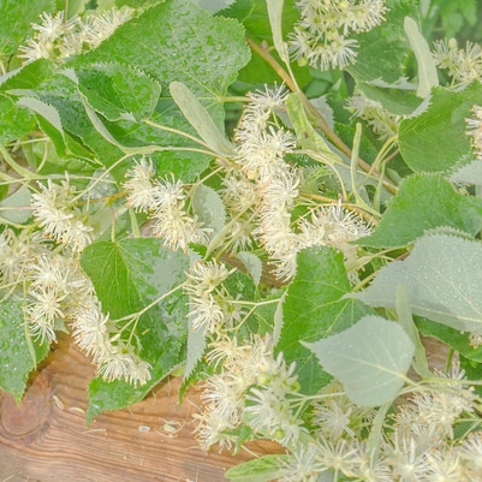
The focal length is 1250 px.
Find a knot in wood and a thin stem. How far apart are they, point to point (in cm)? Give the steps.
Knot in wood: at (25, 414), depth ≈ 52.1 cm
Thin stem: at (315, 112), depth ≈ 48.3 cm
Gap across the image ≈ 16.9 cm
Depth gap = 52.1 - 48.3 = 3.8 cm
Total distance = √(gap across the image² + depth gap²) = √(16.9² + 3.8²) = 17.3 cm
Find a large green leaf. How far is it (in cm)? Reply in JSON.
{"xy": [134, 293], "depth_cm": 49.0}
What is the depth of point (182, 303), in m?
0.49
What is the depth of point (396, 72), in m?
0.49
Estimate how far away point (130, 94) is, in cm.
47.0
